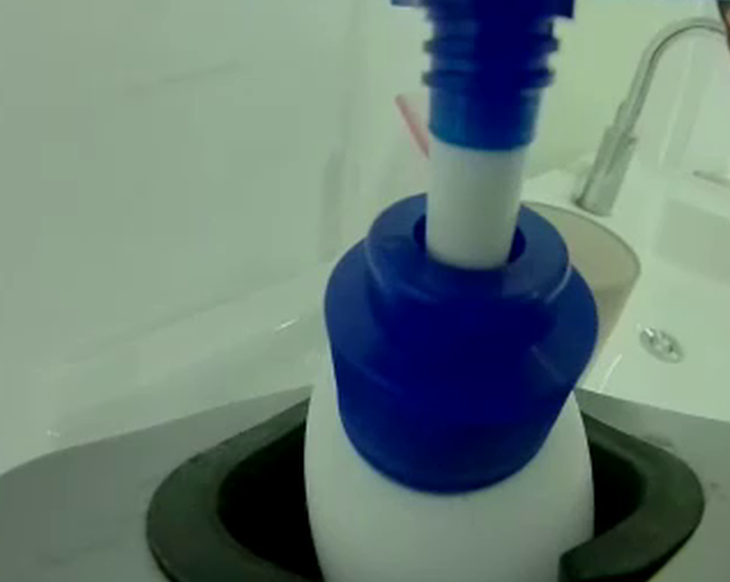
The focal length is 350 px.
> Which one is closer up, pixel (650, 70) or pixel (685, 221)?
pixel (650, 70)
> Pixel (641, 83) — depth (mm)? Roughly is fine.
283
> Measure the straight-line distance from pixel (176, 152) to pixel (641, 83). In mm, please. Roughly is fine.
525
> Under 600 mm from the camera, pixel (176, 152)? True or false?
True.
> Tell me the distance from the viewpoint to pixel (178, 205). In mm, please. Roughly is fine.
339
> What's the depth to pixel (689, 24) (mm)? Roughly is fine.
207
